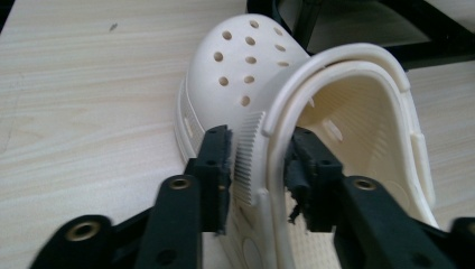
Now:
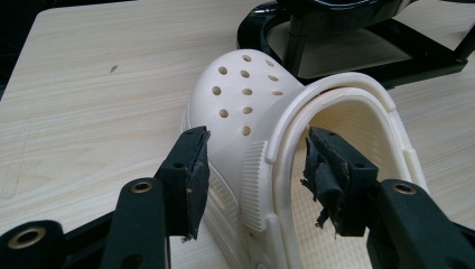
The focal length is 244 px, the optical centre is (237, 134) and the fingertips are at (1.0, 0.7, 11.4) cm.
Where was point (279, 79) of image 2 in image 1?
[286, 49]
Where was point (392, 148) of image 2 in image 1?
[400, 132]
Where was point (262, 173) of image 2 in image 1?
[257, 145]
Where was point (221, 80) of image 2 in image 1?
[224, 45]
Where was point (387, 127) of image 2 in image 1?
[397, 108]
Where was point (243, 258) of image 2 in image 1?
[231, 231]
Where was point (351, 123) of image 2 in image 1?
[358, 102]
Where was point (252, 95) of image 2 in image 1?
[256, 64]
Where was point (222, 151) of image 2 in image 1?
[219, 121]
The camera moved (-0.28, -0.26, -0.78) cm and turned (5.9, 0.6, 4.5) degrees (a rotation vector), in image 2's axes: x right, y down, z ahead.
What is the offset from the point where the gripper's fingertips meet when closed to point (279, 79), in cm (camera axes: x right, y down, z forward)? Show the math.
Match in image 1: (286, 49)
Lens distortion: small
Corrected for the turn = (286, 49) rotated by (-5.9, -0.6, -4.5) degrees = (276, 73)
Parallax in y = 73 - 79 = -6 px, too small to triangulate
Depth ≈ 18.5 cm
Right of the camera = (x - centre x) * depth / focal length = (279 - 237) * 18.5 / 244 = 3.2 cm
Down from the camera = (y - centre y) * depth / focal length = (79 - 134) * 18.5 / 244 = -4.2 cm
Offset = (right, down, depth) - fingertips = (3.2, -4.2, 18.5) - (1.0, 0.7, 11.4) = (2.2, -4.9, 7.1) cm
Between the fingers? no
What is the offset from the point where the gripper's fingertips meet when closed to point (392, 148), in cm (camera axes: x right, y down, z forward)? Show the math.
Match in image 1: (400, 132)
Lens distortion: small
Corrected for the turn = (400, 132) rotated by (-5.9, -0.6, -4.5) degrees = (397, 144)
Parallax in x = 397 - 392 = 5 px, too small to triangulate
Depth ≈ 13.0 cm
Right of the camera = (x - centre x) * depth / focal length = (392 - 237) * 13.0 / 244 = 8.3 cm
Down from the camera = (y - centre y) * depth / focal length = (148 - 134) * 13.0 / 244 = 0.7 cm
Offset = (right, down, depth) - fingertips = (8.3, 0.7, 13.0) - (1.0, 0.7, 11.4) = (7.3, 0.0, 1.6) cm
Between the fingers? no
